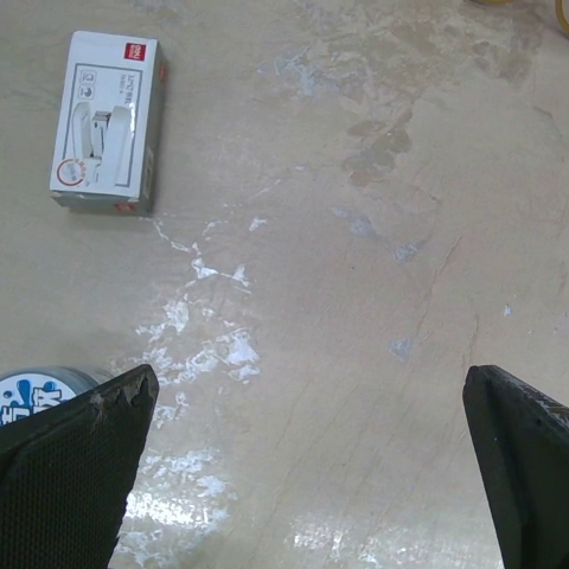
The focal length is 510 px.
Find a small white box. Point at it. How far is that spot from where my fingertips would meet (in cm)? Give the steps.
Where the fingertips would meet: pixel (320, 375), depth ≈ 14.8 cm
Small white box: pixel (115, 80), depth ≈ 32.1 cm
Forward = object depth - fingertip depth = 32.1 - 14.8 = 17.3 cm
Right of the fingertips ≈ -14.0 cm
Down from the fingertips ≈ -15.8 cm
Total distance = sqrt(forward^2 + right^2 + down^2) = sqrt(17.3^2 + (-14.0)^2 + (-15.8)^2) = 27.3 cm
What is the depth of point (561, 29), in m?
0.41
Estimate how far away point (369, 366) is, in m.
0.35
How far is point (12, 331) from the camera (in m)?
0.33
